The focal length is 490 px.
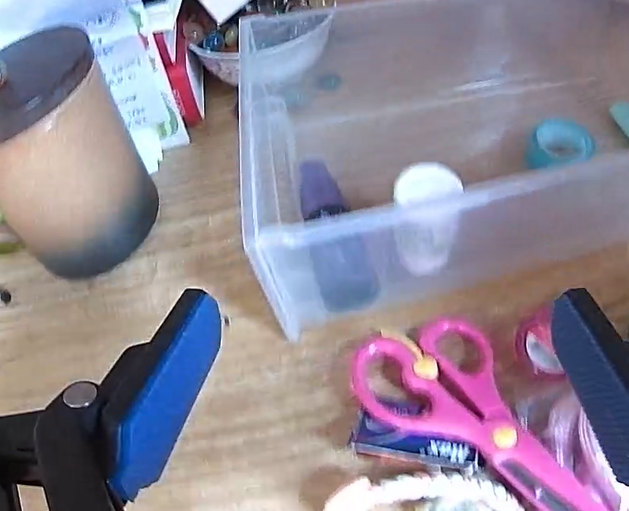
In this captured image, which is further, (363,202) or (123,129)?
(363,202)

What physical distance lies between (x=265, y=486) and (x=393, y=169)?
0.184 metres

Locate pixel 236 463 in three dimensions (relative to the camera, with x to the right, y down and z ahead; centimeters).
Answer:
(-3.5, 9.0, 19.4)

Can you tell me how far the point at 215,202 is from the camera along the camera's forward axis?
0.928 ft

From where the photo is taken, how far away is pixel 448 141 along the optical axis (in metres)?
0.282

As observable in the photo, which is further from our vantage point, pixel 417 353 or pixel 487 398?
pixel 417 353

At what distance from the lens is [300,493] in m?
0.183

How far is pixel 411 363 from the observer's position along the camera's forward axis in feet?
0.649

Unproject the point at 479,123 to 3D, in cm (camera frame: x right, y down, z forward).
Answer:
(10.4, -8.2, 28.6)

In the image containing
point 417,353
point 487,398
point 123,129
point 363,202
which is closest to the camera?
point 487,398

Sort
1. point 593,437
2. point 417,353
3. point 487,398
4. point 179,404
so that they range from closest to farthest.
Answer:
1. point 179,404
2. point 593,437
3. point 487,398
4. point 417,353

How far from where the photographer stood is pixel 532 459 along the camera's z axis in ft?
0.504

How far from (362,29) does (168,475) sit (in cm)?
26.0

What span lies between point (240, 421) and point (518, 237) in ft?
0.473

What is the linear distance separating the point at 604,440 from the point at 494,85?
28.6cm

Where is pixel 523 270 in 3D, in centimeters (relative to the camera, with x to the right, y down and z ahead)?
(10.2, 1.0, 22.4)

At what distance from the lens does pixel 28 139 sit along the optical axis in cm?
17.8

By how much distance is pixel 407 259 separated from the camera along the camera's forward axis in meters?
0.189

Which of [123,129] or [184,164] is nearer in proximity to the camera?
[123,129]

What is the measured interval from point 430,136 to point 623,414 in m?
0.242

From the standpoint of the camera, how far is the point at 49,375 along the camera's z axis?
0.228 metres

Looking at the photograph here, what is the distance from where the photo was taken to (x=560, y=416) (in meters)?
0.163

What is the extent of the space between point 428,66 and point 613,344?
25.5cm
